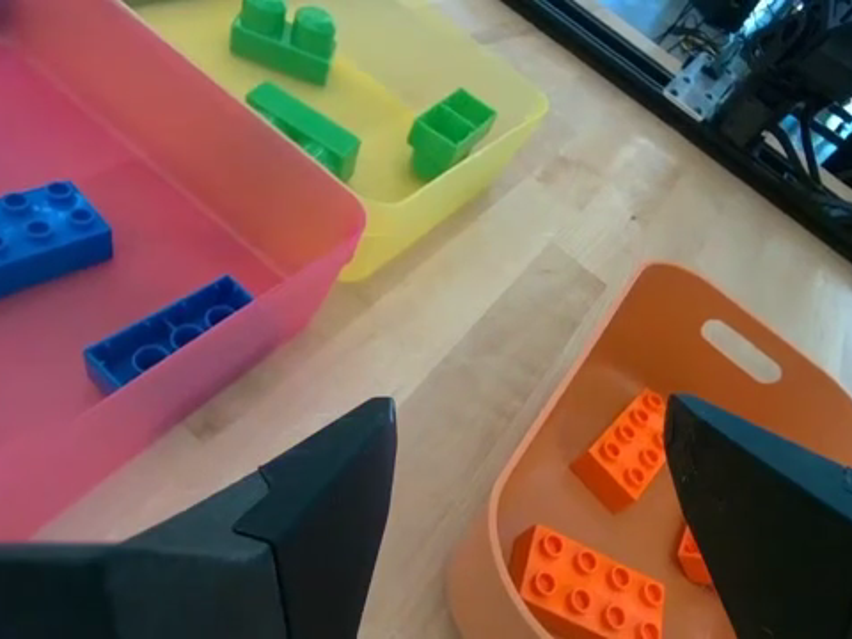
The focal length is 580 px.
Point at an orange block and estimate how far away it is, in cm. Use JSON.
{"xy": [618, 467], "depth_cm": 27.3}
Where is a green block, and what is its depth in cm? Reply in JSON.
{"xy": [325, 141], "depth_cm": 31.0}
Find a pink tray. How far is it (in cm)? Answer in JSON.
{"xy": [54, 96], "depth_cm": 29.5}
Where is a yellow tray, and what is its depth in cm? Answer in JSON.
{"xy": [409, 59], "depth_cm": 39.8}
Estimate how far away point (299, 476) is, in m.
0.073
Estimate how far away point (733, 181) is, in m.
0.565
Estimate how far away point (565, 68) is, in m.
0.559
